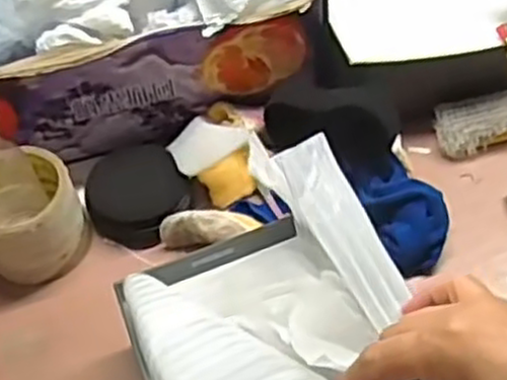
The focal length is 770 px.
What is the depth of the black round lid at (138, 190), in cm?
69.7
